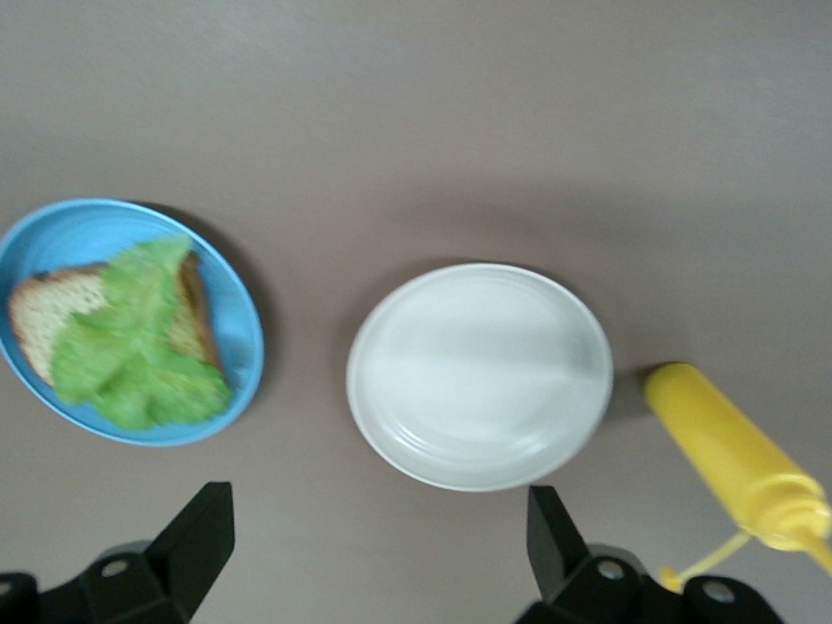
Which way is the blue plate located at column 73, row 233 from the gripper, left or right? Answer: That's left.
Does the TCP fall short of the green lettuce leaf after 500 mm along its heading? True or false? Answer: false
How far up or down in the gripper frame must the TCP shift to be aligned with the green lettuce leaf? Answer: Around 1 mm up, I think.
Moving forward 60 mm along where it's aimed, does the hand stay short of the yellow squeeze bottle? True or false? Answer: true
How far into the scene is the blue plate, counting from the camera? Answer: Estimated at 357 mm.
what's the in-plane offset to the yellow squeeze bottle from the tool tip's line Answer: Move 209 mm right and 59 mm down to align with the yellow squeeze bottle.
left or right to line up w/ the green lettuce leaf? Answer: Left for the green lettuce leaf.
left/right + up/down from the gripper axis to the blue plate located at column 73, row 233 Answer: To center the blue plate located at column 73, row 233 on the tool axis, the gripper moves 235 mm left and 94 mm up.
